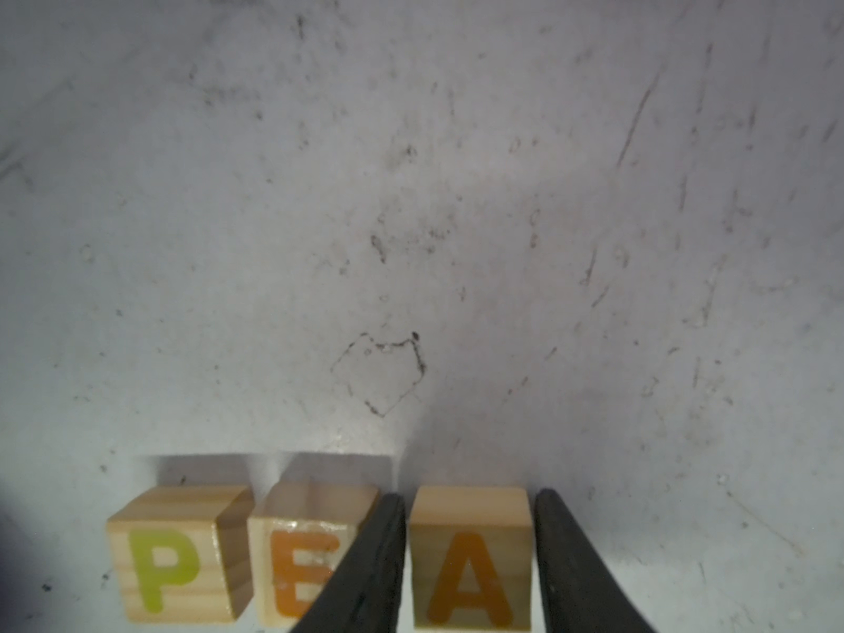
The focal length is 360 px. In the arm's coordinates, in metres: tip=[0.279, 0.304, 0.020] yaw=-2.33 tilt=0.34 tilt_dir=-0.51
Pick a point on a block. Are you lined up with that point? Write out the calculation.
Block: at (470, 556)
Spot straight below the gripper: (468, 513)
Gap right in the picture ~ 0.001 m
Gap up in the picture ~ -0.003 m
Picture right, in the arm's axes = (cos(yaw), sin(yaw)) = (cos(-2.33), sin(-2.33)) = (-0.688, -0.725)
Picture up, in the arm's axes = (-sin(yaw), cos(yaw)) = (0.725, -0.688)
Move = gap right * picture right + gap up * picture up = 0.001 * (-0.688, -0.725) + (-0.003) * (0.725, -0.688) = (-0.003, 0.001) m
Target = tip + move = (0.279, 0.304) + (-0.003, 0.001) = (0.276, 0.305) m
Distance to move = sqrt((-0.003)**2 + 0.001**2) = 0.003 m
Lined up (within 0.02 m)? 0.003 < 0.02, so yes
